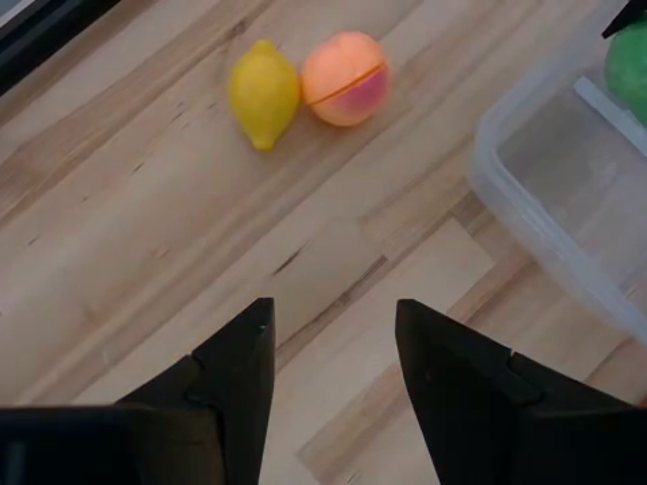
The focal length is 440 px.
What depth does the camera see the lemon at column 263, row 81 at? Give it in cm. Reply in plain English.
Answer: Maybe 24.5cm.
Ignore everything else; how wide is the lemon at column 263, row 81? Give it in cm. Reply in plain English.
Answer: My estimate is 4.3cm.
